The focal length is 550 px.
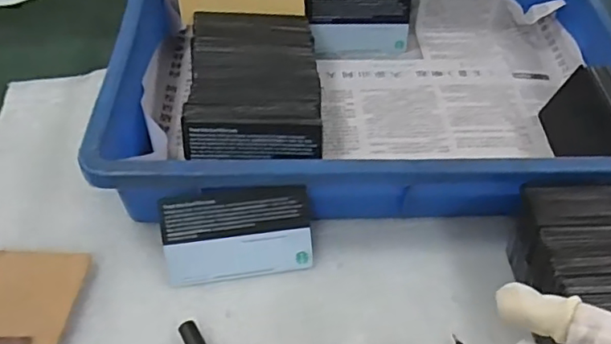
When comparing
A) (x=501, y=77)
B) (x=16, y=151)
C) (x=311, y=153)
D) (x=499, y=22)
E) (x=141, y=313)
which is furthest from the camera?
(x=499, y=22)

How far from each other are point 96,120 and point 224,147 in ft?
0.25

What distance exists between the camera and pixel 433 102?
1.441 ft

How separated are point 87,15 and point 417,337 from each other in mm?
378

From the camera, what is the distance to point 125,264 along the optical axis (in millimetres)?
339

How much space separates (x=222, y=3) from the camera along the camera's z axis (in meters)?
0.43

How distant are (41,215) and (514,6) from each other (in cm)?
41.0

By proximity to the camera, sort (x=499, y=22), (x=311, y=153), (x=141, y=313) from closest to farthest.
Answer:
(x=141, y=313) < (x=311, y=153) < (x=499, y=22)

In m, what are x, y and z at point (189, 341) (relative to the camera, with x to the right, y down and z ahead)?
(-0.062, 0.092, 0.302)

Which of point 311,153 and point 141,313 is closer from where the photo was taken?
point 141,313

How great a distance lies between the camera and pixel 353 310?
12.78 inches

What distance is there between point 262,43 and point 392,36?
130 millimetres

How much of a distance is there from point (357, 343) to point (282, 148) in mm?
130

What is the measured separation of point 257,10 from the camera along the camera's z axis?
17.01 inches

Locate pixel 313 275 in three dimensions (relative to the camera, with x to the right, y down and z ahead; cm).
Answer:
(0.6, 6.4, 33.9)

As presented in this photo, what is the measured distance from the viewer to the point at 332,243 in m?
0.35

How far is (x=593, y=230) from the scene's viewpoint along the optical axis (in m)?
0.30

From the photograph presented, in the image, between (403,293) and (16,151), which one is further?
(16,151)

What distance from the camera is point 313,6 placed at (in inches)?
18.30

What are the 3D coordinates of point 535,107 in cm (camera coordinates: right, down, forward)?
(18.4, -5.2, 43.1)

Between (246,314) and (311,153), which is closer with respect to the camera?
(246,314)

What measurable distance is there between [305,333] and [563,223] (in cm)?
16.2

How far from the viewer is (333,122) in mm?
427
